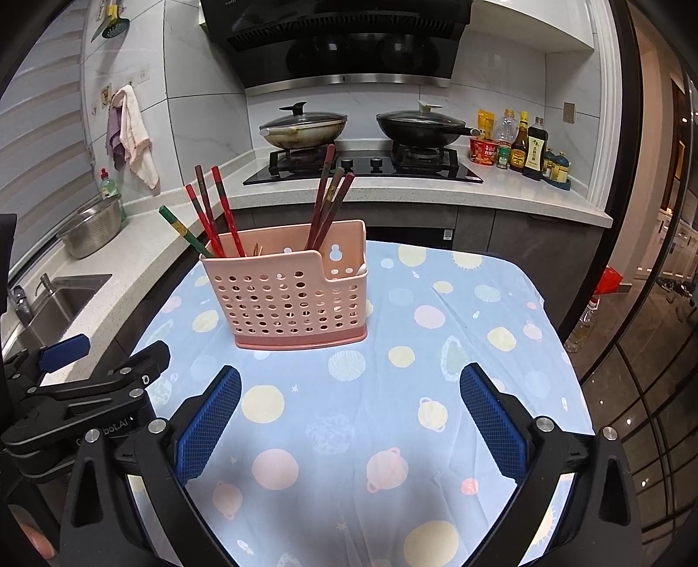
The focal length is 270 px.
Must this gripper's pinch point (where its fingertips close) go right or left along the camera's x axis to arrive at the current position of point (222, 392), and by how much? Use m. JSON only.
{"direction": "left", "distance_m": 0.049}

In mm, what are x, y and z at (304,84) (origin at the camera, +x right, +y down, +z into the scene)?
(-194, -880, 882)

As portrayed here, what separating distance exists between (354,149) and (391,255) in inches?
32.73

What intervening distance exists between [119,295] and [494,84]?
1513mm

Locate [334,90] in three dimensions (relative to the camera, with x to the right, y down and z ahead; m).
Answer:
(-0.070, -0.887, 0.944)

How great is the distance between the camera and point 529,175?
2.772 ft

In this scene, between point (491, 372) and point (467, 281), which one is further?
point (467, 281)

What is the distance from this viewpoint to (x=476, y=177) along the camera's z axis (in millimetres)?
725

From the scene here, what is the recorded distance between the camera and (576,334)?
1.03m

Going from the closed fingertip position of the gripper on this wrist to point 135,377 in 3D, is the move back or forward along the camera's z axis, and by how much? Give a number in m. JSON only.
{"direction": "back", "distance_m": 0.032}

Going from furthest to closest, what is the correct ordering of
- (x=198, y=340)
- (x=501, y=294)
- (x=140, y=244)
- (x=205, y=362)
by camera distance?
(x=140, y=244), (x=501, y=294), (x=198, y=340), (x=205, y=362)

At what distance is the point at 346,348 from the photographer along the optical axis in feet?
1.14

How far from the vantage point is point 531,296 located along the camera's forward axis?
41.0 centimetres

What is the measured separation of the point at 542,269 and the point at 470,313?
64.7 centimetres

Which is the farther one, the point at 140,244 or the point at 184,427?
the point at 140,244

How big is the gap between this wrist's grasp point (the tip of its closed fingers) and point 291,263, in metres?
0.16

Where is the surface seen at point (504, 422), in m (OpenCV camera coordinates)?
(0.047, 0.039, 0.065)

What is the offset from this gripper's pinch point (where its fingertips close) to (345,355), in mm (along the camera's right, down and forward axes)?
(-8, 43, 208)

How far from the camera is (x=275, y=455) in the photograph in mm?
236

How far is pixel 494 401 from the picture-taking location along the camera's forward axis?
0.07m

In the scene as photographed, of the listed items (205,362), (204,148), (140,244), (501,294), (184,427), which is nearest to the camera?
(184,427)

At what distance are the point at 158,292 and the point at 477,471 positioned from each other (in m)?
0.61

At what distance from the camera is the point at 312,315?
31.6 cm

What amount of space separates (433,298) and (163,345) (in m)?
0.37

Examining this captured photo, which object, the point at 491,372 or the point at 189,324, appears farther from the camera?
the point at 189,324

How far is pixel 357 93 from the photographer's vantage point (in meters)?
0.95

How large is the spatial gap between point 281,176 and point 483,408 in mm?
854
